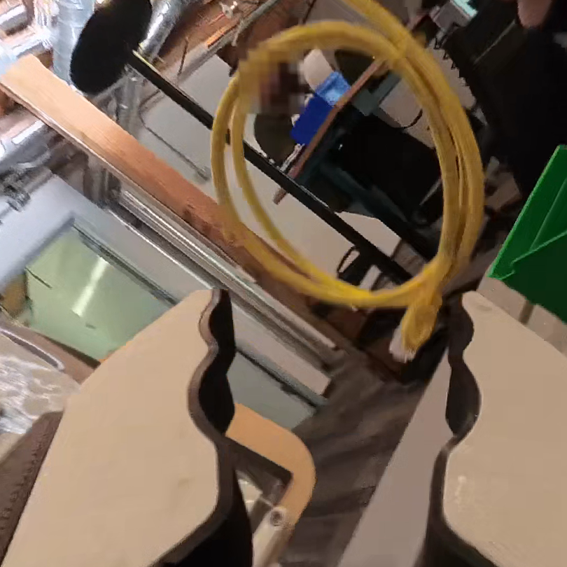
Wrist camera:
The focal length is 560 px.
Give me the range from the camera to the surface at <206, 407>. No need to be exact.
9 centimeters
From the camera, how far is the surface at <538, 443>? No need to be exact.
8 centimeters
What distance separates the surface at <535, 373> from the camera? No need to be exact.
9 centimeters
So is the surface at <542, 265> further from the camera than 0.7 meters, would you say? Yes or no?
no
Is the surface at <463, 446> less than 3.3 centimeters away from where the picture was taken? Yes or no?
no
